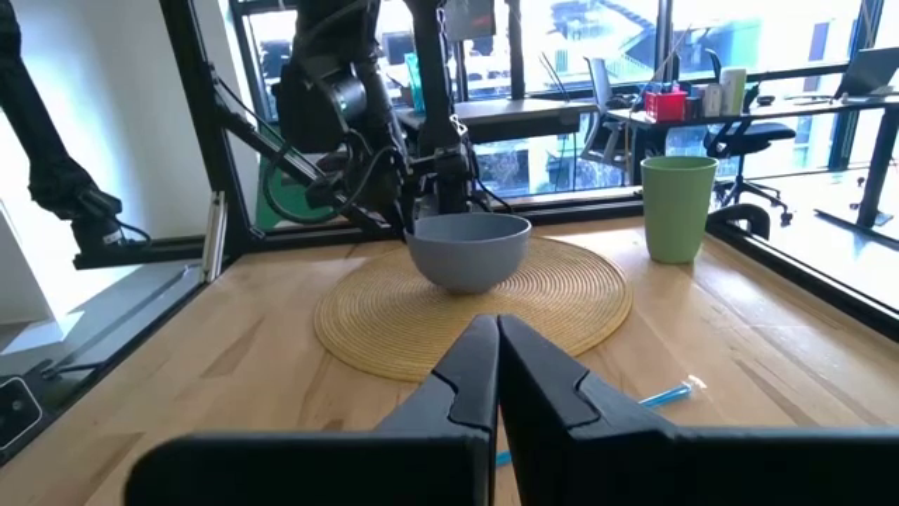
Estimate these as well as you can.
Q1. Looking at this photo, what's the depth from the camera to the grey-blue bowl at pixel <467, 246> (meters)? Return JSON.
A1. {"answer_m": 0.458}

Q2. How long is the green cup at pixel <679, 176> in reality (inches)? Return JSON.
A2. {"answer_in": 5.3}

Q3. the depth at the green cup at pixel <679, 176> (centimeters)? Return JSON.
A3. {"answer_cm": 52.1}

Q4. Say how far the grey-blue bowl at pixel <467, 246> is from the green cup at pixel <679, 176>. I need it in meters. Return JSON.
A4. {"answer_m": 0.265}

